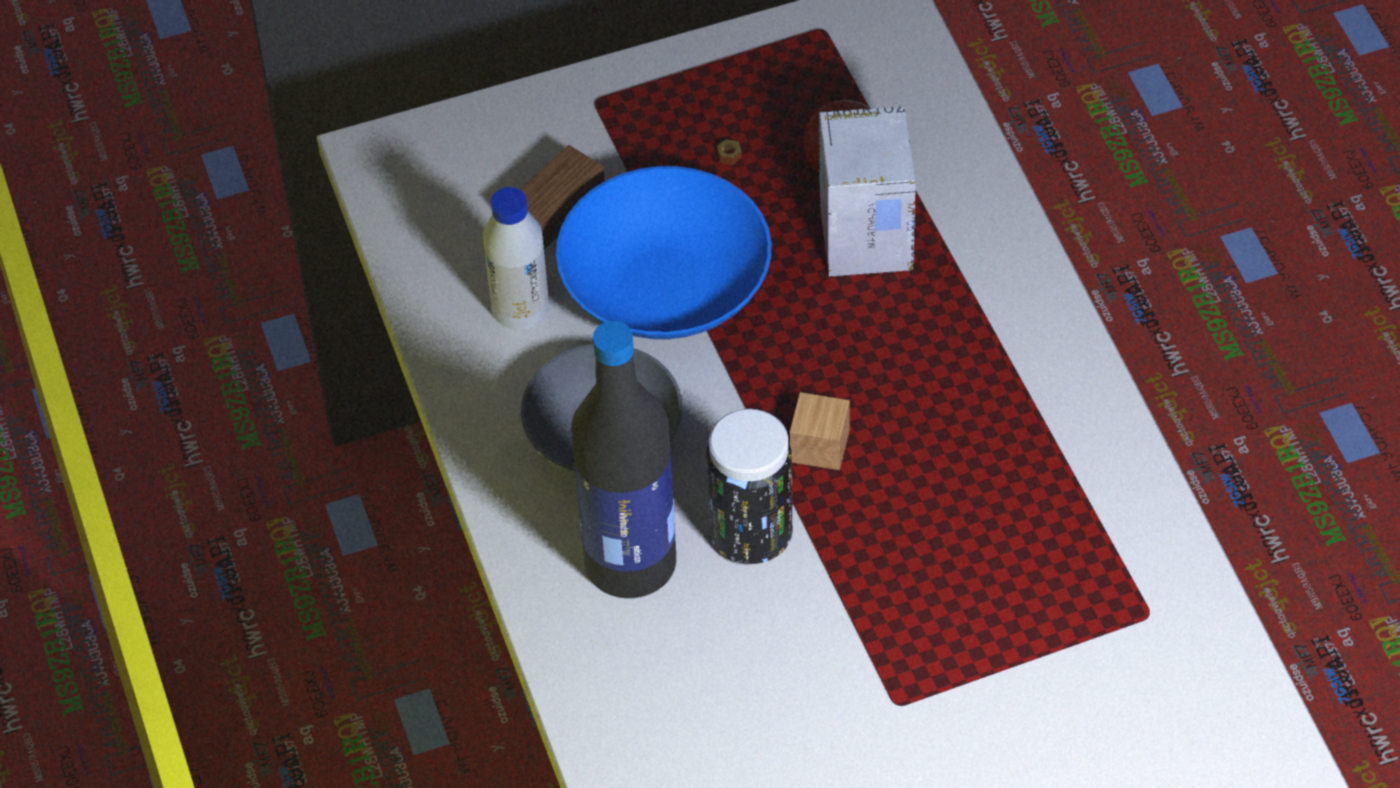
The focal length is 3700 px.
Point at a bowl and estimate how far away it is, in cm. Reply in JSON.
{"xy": [664, 251], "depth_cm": 320.6}
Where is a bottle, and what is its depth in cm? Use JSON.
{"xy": [623, 474], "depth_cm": 286.1}
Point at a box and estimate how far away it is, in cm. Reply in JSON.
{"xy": [867, 191], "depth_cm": 310.0}
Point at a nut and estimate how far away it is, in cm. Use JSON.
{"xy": [729, 147], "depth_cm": 327.3}
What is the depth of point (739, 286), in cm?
316.5
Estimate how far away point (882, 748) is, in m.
2.91
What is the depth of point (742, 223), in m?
3.19
